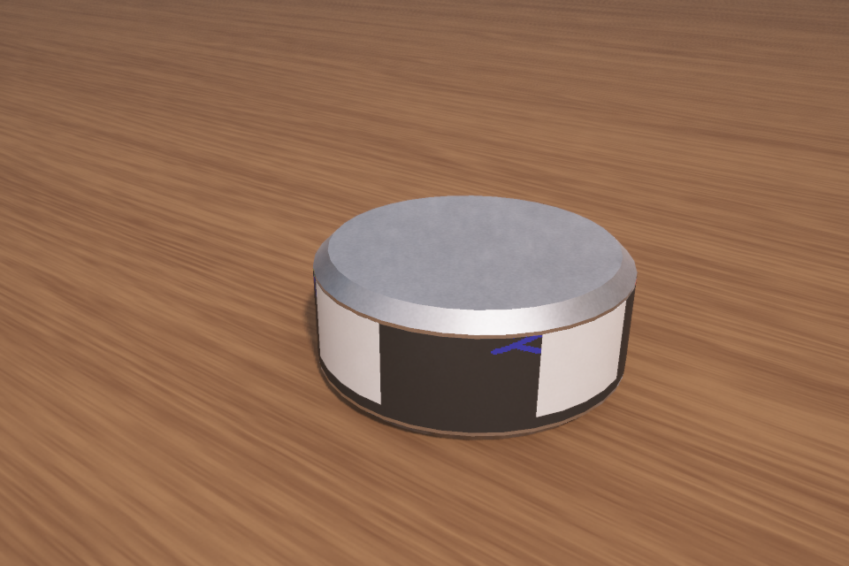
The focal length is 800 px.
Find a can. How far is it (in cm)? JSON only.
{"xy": [473, 315], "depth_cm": 17.6}
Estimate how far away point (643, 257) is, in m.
0.291
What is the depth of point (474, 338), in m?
0.175
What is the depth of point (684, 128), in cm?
45.9
